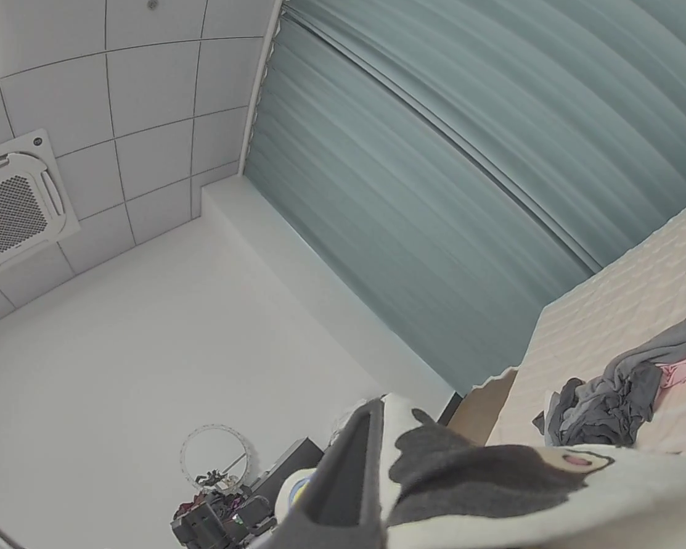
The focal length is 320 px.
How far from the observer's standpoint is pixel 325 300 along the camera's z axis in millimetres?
2639

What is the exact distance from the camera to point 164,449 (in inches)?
77.58

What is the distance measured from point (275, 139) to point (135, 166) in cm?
111.1

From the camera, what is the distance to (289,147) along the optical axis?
239.8 cm

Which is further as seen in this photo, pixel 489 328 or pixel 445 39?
pixel 489 328

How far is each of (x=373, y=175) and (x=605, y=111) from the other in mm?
1374

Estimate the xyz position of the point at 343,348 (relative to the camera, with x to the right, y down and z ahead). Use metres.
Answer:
(-0.004, 0.572, 2.476)

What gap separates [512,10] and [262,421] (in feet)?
9.56

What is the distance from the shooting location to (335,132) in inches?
79.42

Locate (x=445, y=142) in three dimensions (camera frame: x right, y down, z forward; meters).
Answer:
(0.542, -0.697, 1.541)

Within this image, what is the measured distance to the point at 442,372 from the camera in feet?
8.13

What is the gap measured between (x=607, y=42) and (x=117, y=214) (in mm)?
3236

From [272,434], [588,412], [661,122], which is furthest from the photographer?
[272,434]

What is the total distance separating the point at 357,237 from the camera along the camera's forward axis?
2.37m

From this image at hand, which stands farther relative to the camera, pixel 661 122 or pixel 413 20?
pixel 413 20

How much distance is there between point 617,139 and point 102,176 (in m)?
3.01

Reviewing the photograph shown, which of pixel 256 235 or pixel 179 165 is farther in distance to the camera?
pixel 256 235

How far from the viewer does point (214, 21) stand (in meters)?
1.57

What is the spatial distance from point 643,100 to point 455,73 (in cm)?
88.0

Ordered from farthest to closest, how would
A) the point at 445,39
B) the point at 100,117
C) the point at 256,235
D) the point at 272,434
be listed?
the point at 256,235 > the point at 272,434 > the point at 100,117 > the point at 445,39

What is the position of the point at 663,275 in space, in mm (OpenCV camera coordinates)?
(974, 34, 692)

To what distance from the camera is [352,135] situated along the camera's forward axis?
1933 mm

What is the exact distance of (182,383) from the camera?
2.24 m
